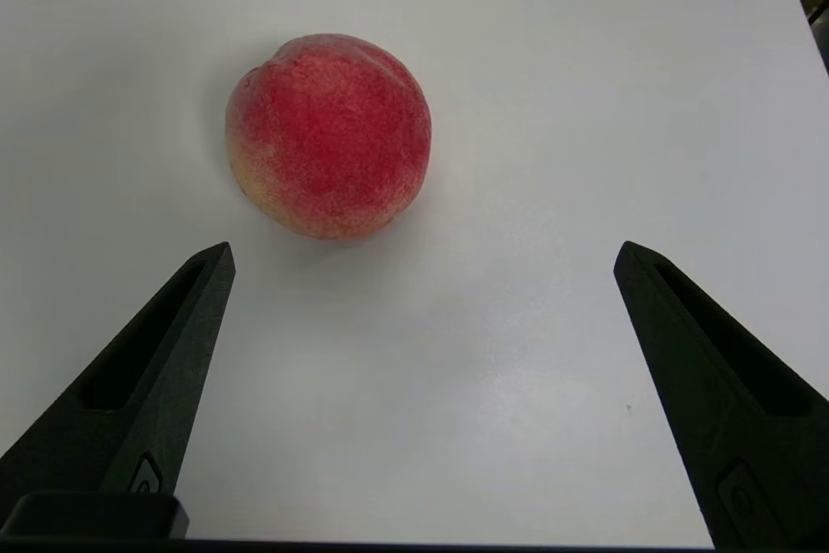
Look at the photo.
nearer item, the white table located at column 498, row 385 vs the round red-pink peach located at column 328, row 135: The round red-pink peach.
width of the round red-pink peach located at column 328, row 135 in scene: 7.0 cm.
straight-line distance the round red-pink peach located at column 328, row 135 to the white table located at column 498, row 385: 14.8 cm.
